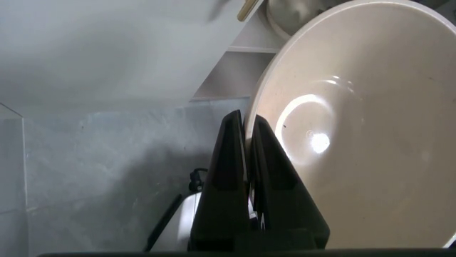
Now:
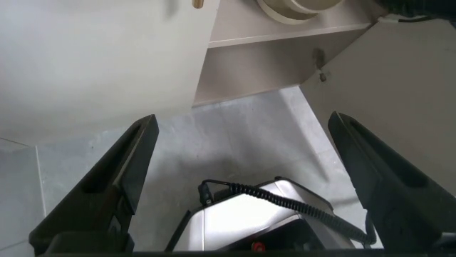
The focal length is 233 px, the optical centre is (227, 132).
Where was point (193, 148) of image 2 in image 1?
[181, 140]
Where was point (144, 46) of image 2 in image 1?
[178, 41]
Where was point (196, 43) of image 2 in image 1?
[218, 46]
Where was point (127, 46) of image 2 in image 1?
[164, 38]
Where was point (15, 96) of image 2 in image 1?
[44, 66]
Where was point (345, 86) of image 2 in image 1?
hidden
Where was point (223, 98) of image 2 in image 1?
[218, 97]
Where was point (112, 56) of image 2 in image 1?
[147, 45]
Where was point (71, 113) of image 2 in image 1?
[82, 90]
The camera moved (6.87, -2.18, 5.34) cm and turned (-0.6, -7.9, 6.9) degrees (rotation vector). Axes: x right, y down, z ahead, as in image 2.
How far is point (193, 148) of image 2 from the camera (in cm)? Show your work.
Match in image 1: (181, 140)
Lens distortion: small
Corrected for the turn = (181, 140) rotated by (0.6, 7.9, -6.9) degrees = (215, 141)
Parallax in x = 215 − 193 = 22 px
Pixels from centre = 215 − 227 = -12 px
Depth = (focal length × move right − pixels from centre × move ahead) / parallax = (233 × 6.87 − (-12) × 5.34) / 22 = (1600.71 − (-64.08)) / 22 = 1664.79 / 22 = 75.7 cm
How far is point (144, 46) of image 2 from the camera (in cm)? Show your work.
Match in image 1: (178, 41)
Lens distortion: small
Corrected for the turn = (178, 41) rotated by (0.6, 7.9, -6.9) degrees = (200, 45)
Parallax in x = 200 − 144 = 56 px
Pixels from centre = 200 − 227 = -27 px
Depth = (focal length × move right − pixels from centre × move ahead) / parallax = (233 × 6.87 − (-27) × 5.34) / 56 = (1600.71 − (-144.18)) / 56 = 1744.89 / 56 = 31.2 cm
